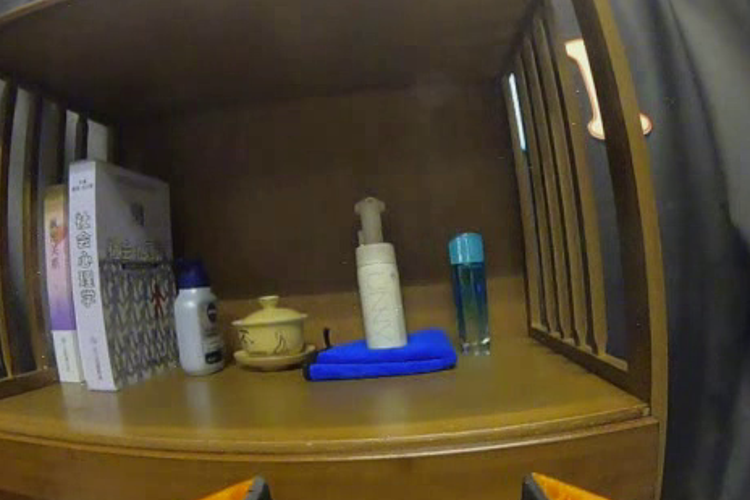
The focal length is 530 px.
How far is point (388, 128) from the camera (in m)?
0.660
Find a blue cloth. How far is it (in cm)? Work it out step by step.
Location: (346, 363)
Edge pixels: (307, 370), (452, 346)
Size in pixels = sqrt((452 - 307)^2 + (370 - 346)^2) = 147 px
Real size ≈ 13.6 cm
Distance = focal length * real size / size in pixels = 530 * 13.6 / 147 = 49.0 cm
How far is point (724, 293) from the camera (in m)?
0.991
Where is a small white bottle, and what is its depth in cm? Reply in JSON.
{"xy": [374, 253], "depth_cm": 57.0}
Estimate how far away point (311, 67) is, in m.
0.560
